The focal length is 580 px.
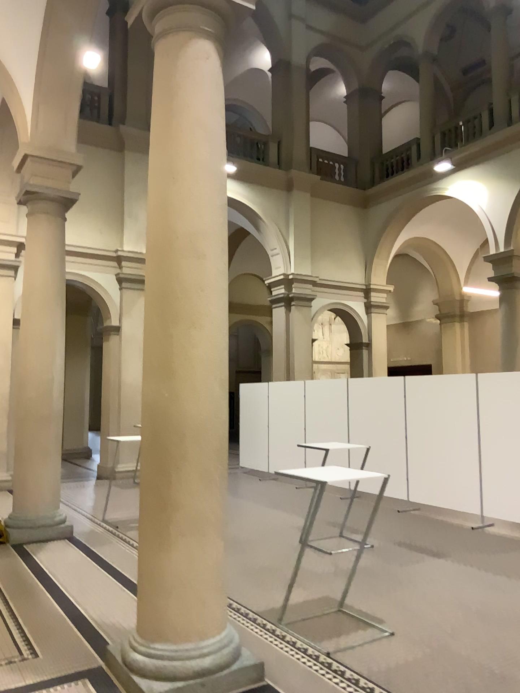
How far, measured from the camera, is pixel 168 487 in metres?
3.32

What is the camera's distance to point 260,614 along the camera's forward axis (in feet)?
14.1

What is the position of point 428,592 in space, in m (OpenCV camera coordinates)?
(1.38, 2.07, 4.69)

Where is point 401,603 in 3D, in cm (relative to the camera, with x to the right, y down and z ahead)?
(110, 206, 448)

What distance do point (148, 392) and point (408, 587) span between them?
2.94 meters

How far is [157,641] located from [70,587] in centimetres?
193

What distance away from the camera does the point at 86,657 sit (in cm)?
362

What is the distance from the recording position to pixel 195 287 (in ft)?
11.2

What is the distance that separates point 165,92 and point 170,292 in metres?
1.32

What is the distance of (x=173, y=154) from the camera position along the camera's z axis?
3.54 meters

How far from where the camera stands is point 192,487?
3.31 m

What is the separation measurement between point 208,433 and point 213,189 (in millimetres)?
1464

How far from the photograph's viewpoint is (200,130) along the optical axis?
3520 mm

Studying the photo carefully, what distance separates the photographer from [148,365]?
3.47 m

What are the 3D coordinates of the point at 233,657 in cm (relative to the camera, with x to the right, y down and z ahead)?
(-15, 181, 327)

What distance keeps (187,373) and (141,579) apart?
1.23 m

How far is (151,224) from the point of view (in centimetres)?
355
